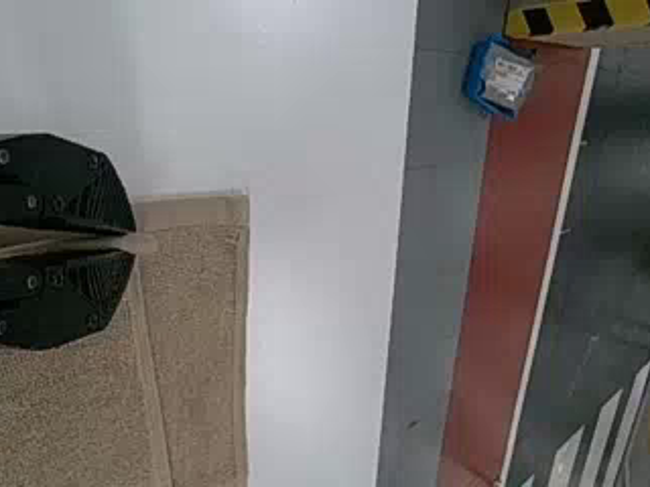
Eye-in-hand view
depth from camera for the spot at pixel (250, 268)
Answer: 27.8 cm.
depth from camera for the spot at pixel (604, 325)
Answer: 387.0 cm.
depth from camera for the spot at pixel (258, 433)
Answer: 32.0 cm.
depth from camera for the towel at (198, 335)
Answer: 26.5 cm.
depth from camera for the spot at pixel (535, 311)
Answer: 281.6 cm.
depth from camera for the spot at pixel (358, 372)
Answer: 37.7 cm.
